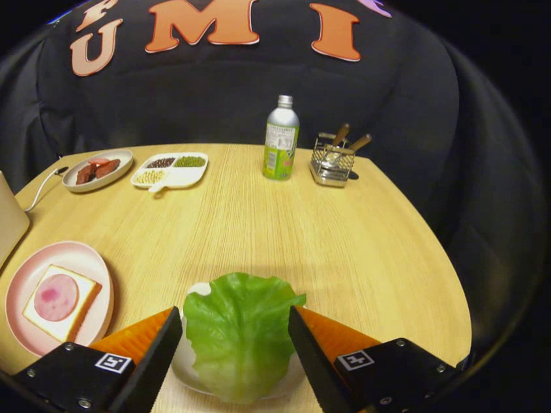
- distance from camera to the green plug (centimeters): Not in view.
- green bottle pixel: <280, 139>
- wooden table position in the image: <268, 230>
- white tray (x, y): <185, 363>
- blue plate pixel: Can't see any blue plate.
